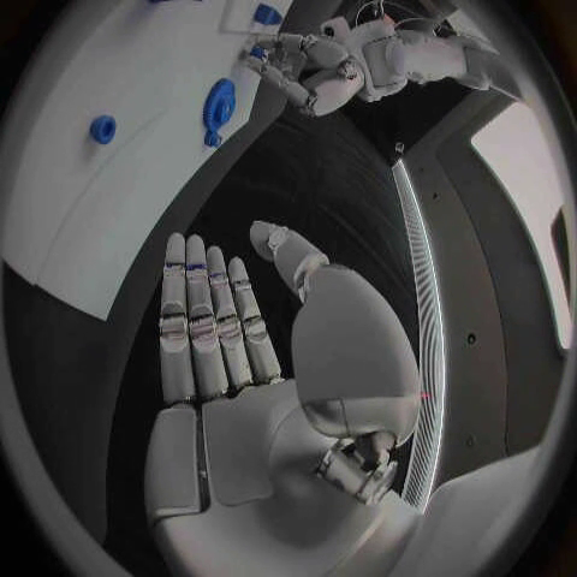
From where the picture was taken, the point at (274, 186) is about 83.4 cm away.
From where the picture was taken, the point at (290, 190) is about 87.8 cm away.
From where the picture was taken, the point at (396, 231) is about 145.0 cm away.
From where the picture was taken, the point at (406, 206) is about 178.9 cm away.
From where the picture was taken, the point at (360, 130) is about 197.8 cm away.
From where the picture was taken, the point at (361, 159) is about 154.9 cm away.
